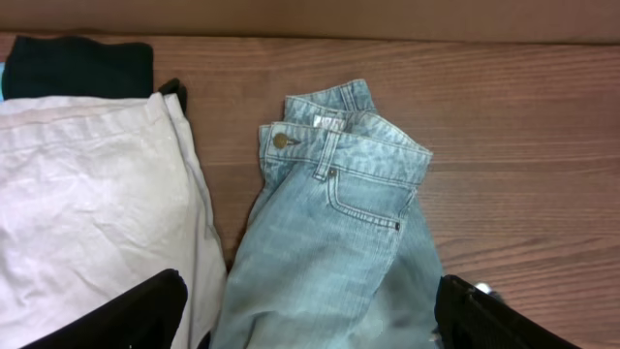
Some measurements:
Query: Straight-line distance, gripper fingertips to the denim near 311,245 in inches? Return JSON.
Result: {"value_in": 8.4}
